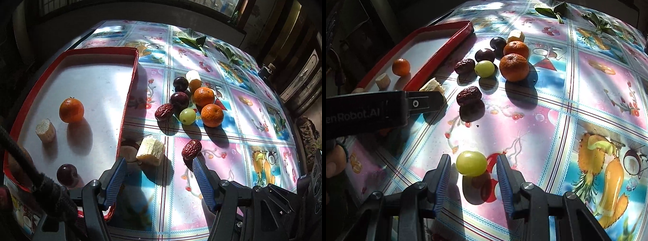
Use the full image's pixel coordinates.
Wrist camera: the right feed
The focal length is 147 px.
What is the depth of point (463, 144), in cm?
14.6
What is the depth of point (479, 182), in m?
0.12
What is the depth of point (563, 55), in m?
0.18
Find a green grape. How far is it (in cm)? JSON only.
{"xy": [470, 163], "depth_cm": 11.3}
